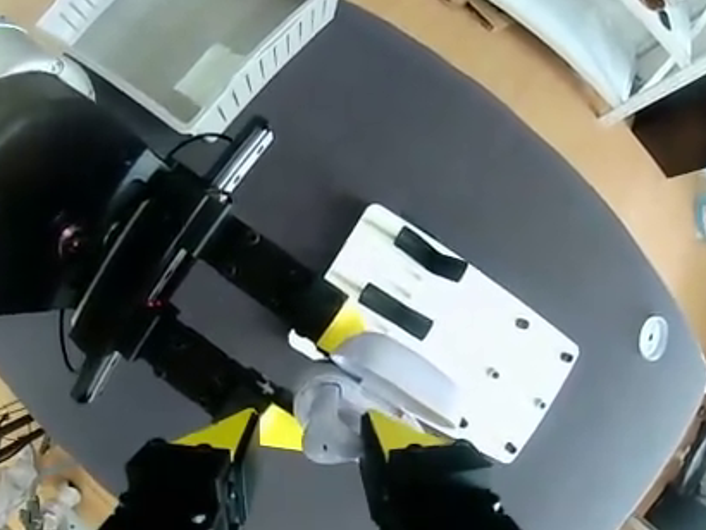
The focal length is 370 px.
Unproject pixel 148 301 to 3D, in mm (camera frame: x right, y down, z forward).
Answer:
(-72, 13, 115)

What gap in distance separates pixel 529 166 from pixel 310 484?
42.3 cm

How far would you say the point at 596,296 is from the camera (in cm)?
37.0

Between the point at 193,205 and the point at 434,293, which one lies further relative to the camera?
the point at 434,293

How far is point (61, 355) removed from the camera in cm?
31.4

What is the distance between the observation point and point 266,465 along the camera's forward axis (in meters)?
0.334

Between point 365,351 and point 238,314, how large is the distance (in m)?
0.260

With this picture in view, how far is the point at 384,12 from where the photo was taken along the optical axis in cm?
114.9

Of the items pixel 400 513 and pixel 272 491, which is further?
pixel 272 491

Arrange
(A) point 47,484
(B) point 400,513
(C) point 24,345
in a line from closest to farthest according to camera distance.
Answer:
(B) point 400,513 → (C) point 24,345 → (A) point 47,484

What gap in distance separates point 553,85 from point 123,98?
1483 millimetres

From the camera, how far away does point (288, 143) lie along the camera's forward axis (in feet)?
1.135

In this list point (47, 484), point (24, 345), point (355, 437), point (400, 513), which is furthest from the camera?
point (47, 484)

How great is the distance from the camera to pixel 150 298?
4.51 inches

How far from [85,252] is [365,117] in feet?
1.027

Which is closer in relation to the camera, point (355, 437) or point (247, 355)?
point (355, 437)

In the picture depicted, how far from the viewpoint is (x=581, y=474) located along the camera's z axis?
366 millimetres

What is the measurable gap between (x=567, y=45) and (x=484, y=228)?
4.122 ft

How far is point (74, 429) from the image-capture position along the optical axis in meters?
0.313

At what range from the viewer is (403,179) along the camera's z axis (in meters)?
0.354

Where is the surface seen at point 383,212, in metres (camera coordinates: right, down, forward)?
(0.029, -0.050, 0.344)

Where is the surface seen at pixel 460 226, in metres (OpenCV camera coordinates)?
(0.109, -0.040, 0.357)

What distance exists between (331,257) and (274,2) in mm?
320
